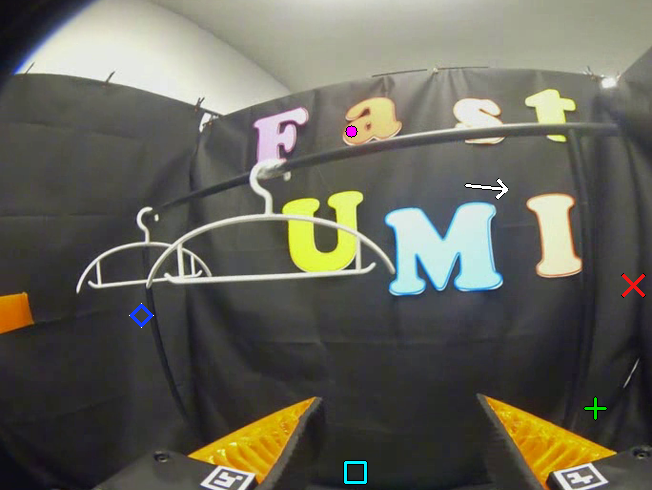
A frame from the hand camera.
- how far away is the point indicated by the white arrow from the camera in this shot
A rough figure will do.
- Around 835 mm
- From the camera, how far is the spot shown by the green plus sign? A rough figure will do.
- Around 599 mm
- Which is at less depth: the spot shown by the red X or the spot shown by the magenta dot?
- The spot shown by the red X
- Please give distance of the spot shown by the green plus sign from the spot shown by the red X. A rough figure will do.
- Around 540 mm
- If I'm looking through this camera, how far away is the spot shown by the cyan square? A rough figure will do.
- Around 910 mm
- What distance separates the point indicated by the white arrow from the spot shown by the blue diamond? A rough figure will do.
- Around 1469 mm
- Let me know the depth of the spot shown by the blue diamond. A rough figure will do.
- Around 1070 mm
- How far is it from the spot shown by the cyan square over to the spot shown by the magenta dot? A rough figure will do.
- Around 1526 mm
